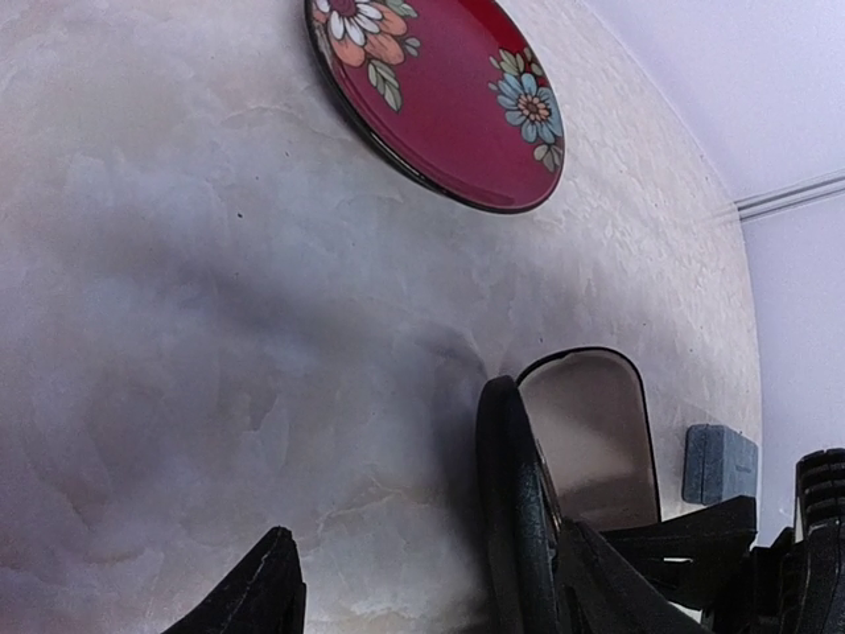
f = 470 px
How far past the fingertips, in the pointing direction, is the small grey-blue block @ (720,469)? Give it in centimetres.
Roughly 15.5 centimetres.
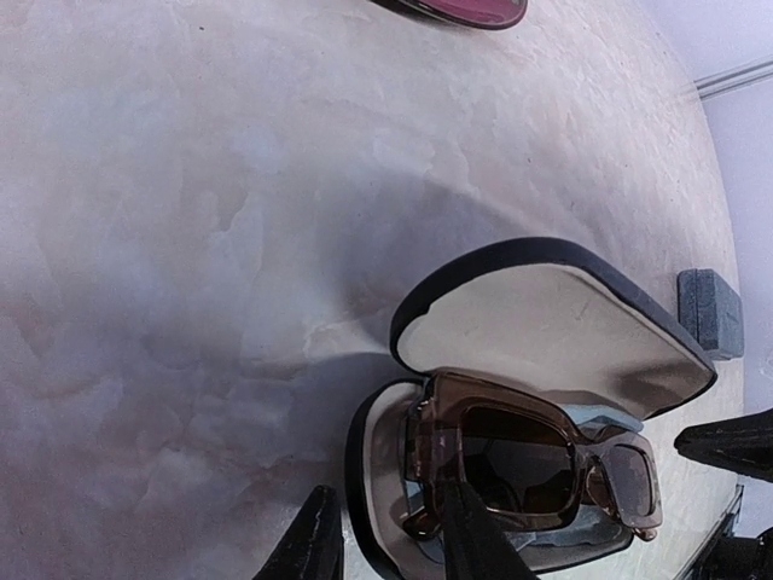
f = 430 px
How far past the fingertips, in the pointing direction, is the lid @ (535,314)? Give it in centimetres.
Roughly 3.0 centimetres.
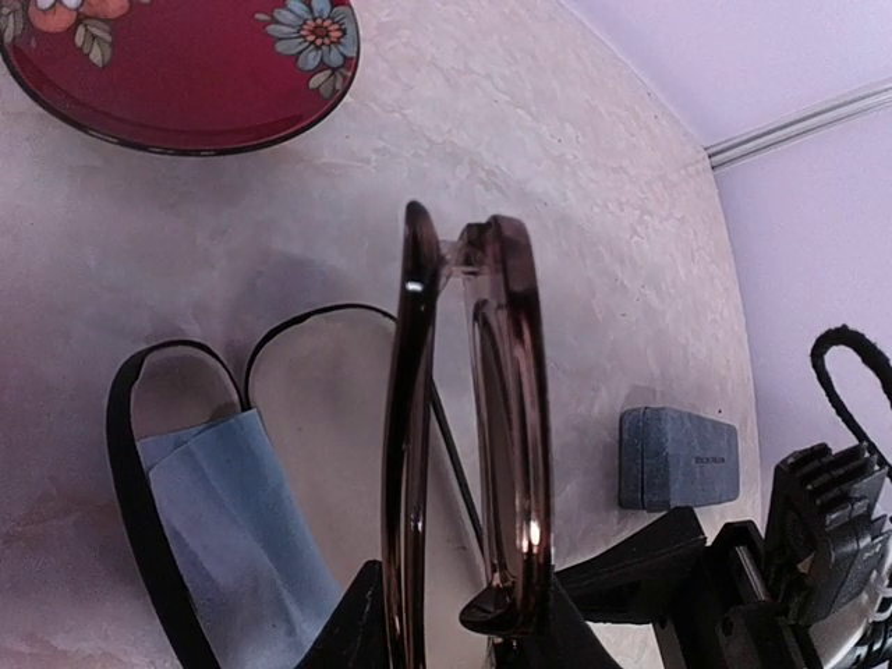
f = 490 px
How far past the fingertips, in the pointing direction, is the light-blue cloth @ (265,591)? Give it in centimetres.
Roughly 1.7 centimetres.
